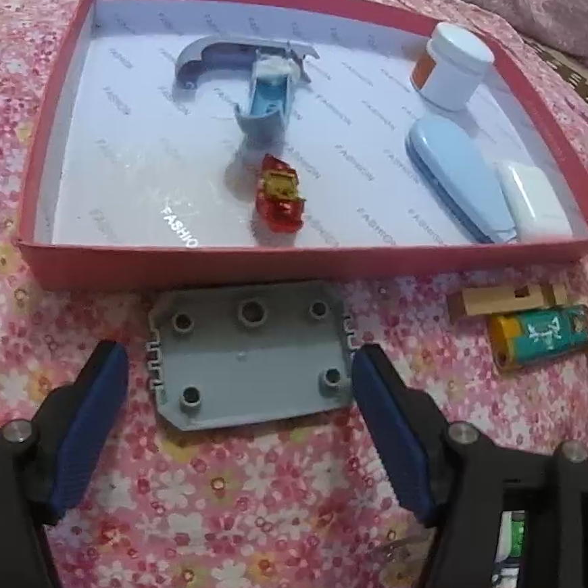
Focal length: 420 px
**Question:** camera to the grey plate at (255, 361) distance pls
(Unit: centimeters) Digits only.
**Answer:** 12.7

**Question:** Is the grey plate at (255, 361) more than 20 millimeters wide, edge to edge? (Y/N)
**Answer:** Y

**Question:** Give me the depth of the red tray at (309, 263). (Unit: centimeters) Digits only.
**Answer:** 12.7

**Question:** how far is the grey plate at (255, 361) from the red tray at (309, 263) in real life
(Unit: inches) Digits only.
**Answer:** 1.4

